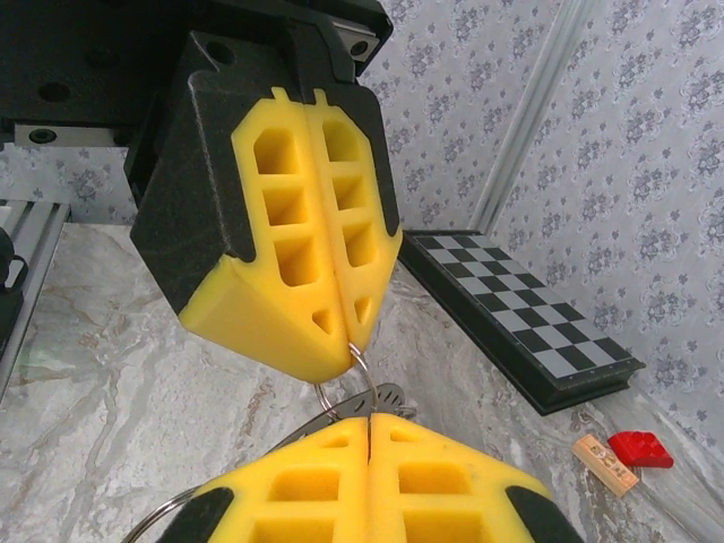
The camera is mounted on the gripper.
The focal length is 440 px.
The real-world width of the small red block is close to four centimetres.
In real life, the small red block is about six centimetres long.
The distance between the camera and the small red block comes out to forty-seven centimetres.
